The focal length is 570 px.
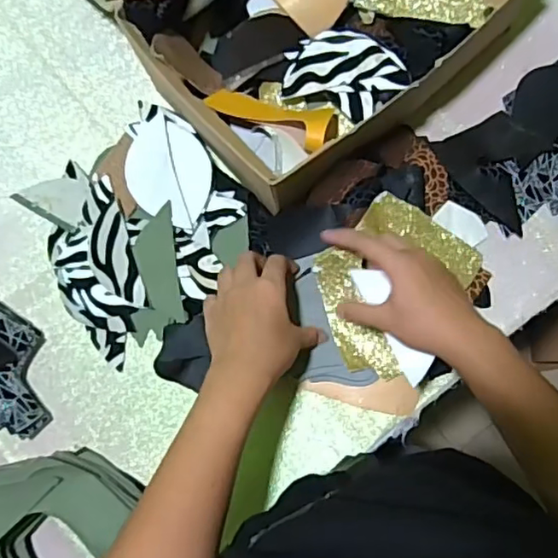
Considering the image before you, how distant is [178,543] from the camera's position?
13.67 inches

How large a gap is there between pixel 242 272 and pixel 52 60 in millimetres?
315

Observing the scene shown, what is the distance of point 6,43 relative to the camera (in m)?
0.628

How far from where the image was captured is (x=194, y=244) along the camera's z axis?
0.548 meters

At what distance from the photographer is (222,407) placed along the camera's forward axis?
404 mm

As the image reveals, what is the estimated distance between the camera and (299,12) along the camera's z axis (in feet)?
1.652

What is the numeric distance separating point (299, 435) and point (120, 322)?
197 millimetres

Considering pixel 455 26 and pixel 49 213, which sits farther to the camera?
pixel 49 213

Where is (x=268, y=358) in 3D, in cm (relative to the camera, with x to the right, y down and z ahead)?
(-0.6, 6.0, 43.0)

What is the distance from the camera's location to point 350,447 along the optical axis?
0.516 m

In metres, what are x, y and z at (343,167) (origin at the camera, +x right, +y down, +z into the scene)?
(0.061, -0.099, 0.520)

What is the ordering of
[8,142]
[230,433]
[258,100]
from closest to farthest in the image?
[230,433], [258,100], [8,142]

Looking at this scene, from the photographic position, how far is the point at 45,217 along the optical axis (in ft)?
1.906

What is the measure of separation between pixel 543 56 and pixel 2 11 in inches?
21.44

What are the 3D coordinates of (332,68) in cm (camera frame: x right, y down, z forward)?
(4.9, -18.2, 51.0)

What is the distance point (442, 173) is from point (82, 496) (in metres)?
0.437

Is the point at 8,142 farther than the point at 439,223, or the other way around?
the point at 8,142

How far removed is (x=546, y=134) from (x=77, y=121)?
0.465 meters

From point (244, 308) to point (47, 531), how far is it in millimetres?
295

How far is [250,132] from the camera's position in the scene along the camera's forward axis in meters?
0.551

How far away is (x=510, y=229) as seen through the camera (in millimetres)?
538

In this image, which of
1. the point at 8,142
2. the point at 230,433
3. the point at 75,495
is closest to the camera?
the point at 230,433
